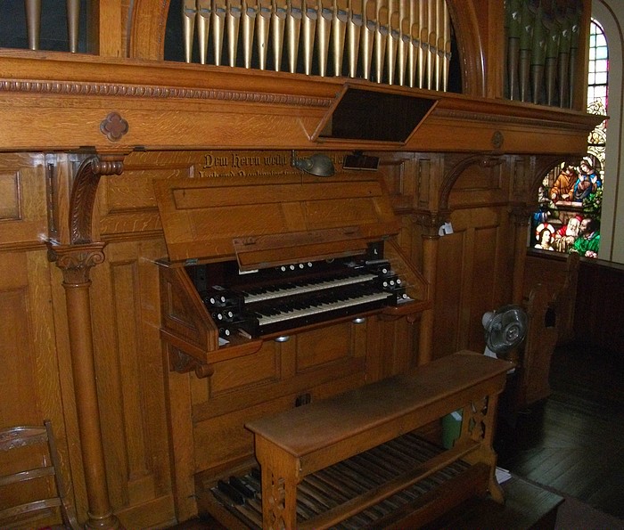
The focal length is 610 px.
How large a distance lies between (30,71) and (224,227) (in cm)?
142

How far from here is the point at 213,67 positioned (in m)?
2.59

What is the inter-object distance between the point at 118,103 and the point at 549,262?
17.2 ft

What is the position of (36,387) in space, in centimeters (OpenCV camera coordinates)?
(-142, 63, 313)

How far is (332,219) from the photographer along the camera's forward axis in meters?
3.91

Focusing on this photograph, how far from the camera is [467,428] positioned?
3.97 metres

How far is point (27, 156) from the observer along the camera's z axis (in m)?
2.92

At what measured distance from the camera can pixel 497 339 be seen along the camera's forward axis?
16.7 feet

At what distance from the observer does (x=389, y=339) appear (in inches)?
189

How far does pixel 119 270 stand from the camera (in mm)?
3346

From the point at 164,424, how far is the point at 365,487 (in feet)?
4.11

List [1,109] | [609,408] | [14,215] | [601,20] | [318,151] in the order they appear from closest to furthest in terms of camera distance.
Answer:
1. [1,109]
2. [14,215]
3. [318,151]
4. [609,408]
5. [601,20]

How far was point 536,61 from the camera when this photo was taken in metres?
4.47

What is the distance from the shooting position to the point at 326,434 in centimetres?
289

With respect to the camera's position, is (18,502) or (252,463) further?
(252,463)

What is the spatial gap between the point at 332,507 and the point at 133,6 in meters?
2.71

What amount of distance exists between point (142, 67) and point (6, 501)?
2328 mm

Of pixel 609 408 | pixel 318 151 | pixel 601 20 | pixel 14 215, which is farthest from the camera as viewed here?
pixel 601 20

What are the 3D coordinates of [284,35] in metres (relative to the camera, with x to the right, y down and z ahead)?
(-0.14, -1.17, 3.09)

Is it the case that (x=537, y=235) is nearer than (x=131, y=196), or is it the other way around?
(x=131, y=196)

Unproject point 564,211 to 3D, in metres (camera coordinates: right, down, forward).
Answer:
(3.55, -0.75, 8.54)

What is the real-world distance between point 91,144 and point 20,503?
201 centimetres

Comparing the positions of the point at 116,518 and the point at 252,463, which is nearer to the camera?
the point at 116,518
